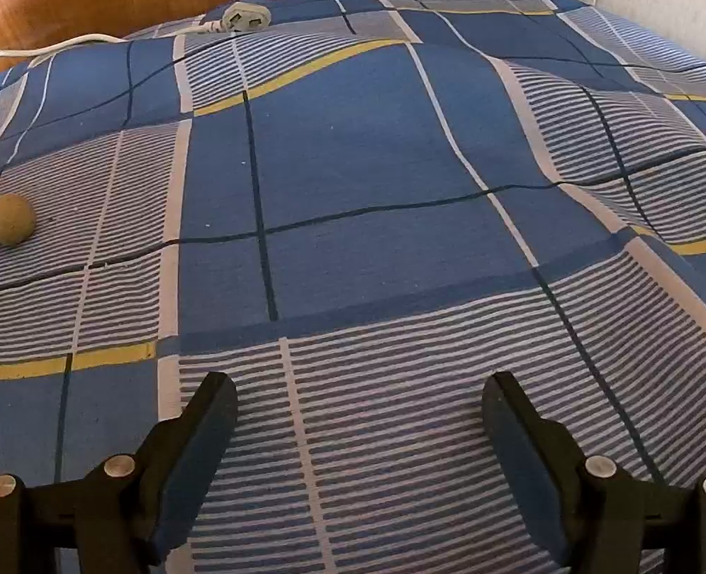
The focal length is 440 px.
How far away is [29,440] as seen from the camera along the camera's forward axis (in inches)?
4.19

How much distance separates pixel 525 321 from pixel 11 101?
1.315ft

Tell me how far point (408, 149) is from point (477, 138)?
0.111 ft

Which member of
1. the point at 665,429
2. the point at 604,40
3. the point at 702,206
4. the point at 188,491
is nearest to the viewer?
the point at 188,491

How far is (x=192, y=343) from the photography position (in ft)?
0.427

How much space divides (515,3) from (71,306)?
428 mm

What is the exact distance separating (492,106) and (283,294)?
0.133 m

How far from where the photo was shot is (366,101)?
0.656 feet

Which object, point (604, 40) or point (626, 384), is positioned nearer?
point (626, 384)

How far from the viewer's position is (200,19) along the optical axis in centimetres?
32.6

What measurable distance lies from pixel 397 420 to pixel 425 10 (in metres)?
0.338

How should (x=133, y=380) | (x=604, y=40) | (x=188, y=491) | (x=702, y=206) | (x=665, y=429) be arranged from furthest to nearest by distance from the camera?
1. (x=604, y=40)
2. (x=702, y=206)
3. (x=133, y=380)
4. (x=665, y=429)
5. (x=188, y=491)

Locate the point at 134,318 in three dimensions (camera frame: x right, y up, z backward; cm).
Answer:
(-7.5, -1.2, -13.6)

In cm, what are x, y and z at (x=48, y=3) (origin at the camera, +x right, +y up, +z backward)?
(-30.9, 27.6, -28.7)

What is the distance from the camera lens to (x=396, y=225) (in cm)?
16.0

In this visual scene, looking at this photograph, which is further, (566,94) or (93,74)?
(93,74)

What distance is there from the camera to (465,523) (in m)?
0.095

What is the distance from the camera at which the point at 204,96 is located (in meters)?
0.223

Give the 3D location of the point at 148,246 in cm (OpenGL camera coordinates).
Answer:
(-8.0, 1.5, -15.8)

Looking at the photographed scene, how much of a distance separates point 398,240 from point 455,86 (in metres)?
0.093

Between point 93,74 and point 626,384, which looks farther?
point 93,74

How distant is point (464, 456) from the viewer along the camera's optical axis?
0.107 meters

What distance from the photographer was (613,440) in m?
0.104
